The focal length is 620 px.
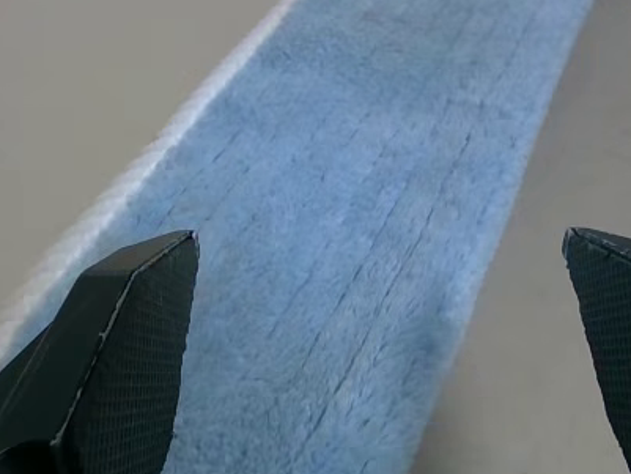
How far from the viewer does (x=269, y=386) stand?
13.2 centimetres

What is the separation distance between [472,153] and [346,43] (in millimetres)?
63

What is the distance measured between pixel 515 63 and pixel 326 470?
0.139 metres

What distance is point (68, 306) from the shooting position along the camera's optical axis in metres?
0.073

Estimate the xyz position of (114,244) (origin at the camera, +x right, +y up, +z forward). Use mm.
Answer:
(-52, -2, 161)

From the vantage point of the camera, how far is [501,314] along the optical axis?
141 mm

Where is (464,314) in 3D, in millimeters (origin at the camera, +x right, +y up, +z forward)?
(34, -17, 142)

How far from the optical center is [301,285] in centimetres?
14.7

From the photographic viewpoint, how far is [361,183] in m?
0.167

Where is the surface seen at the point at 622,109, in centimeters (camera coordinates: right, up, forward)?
(9.2, 3.8, 18.1)

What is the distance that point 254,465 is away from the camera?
0.123 metres

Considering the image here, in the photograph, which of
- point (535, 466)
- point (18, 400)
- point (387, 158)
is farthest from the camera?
point (387, 158)

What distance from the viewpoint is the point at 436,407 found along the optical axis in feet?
0.425

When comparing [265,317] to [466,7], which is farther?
[466,7]

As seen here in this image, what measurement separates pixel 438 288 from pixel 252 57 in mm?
105

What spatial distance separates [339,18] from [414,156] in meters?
0.073

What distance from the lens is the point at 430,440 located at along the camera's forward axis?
12.6cm

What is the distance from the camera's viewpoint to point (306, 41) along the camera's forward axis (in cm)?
20.6

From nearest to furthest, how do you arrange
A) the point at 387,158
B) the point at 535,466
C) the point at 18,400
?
the point at 18,400
the point at 535,466
the point at 387,158

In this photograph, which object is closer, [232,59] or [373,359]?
[373,359]

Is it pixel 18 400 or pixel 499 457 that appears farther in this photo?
pixel 499 457

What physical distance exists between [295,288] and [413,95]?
0.078 m

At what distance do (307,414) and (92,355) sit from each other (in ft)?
0.230
